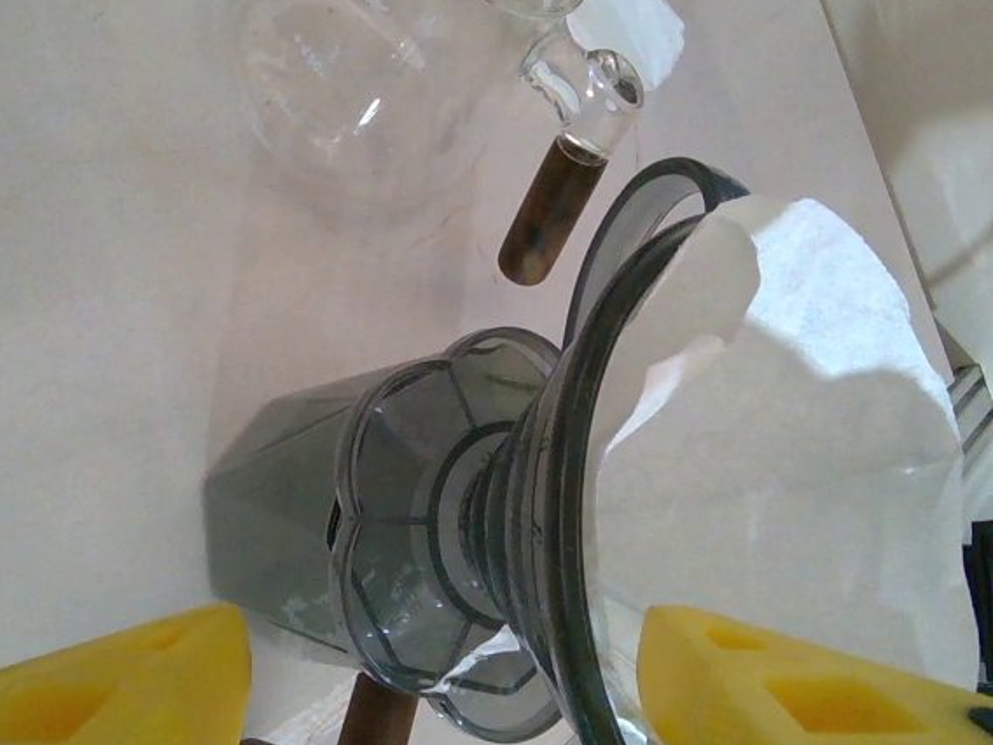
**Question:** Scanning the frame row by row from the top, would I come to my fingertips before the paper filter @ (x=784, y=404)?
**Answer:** no

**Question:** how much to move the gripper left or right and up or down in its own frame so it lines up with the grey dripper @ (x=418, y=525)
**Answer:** 0.005 m to the left; 0.023 m down

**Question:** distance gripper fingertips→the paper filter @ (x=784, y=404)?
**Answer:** ~0.082 m

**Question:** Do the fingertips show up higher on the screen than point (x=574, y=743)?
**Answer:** yes

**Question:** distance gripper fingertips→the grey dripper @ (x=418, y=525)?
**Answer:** ~0.060 m

